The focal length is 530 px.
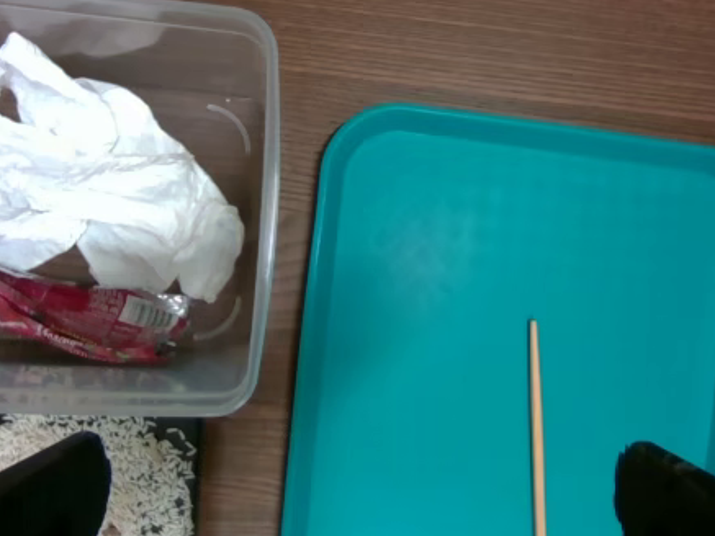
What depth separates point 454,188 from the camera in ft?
1.13

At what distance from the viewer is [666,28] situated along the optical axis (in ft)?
1.18

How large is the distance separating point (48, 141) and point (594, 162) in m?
0.34

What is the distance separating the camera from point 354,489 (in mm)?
342

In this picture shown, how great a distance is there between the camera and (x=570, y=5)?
0.35 meters

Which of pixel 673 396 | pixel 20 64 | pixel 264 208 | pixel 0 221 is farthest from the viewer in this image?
pixel 673 396

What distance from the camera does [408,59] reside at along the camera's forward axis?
34.3 cm

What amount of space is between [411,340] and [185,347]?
0.14 metres

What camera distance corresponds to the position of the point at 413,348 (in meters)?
0.34

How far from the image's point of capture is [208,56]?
279mm

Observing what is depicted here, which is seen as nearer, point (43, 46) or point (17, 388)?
point (17, 388)

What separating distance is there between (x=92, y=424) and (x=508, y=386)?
26.4cm

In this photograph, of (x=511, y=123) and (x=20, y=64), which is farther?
(x=511, y=123)

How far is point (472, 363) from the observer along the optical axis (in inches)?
13.69

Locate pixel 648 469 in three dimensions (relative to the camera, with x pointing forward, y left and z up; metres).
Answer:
(0.085, -0.047, -0.033)

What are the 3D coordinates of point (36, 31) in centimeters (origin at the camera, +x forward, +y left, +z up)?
(26.4, 15.9, 11.7)

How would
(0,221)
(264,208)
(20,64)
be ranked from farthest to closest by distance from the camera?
1. (0,221)
2. (20,64)
3. (264,208)

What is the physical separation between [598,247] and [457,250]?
97 millimetres

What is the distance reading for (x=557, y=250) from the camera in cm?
35.2

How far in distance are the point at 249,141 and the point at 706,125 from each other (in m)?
0.31

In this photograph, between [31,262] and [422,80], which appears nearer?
[31,262]

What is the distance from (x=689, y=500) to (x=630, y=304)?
0.32m

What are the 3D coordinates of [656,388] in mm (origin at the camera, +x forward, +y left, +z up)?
(359, -206, -83)
